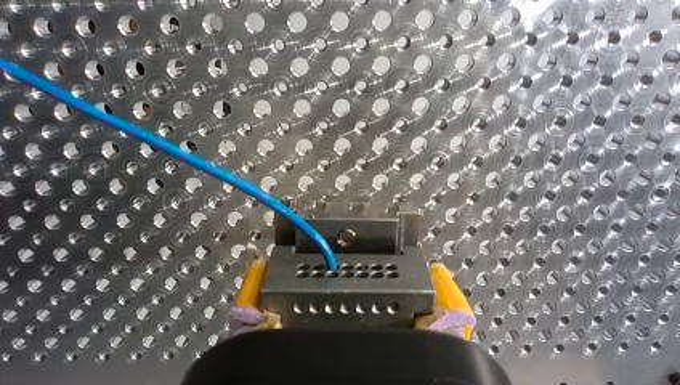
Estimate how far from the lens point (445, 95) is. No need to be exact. It's 24 cm away.
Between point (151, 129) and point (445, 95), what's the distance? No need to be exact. Approximately 15 cm.
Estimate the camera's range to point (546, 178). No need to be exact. The depth is 26 cm.
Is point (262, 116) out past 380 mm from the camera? Nope
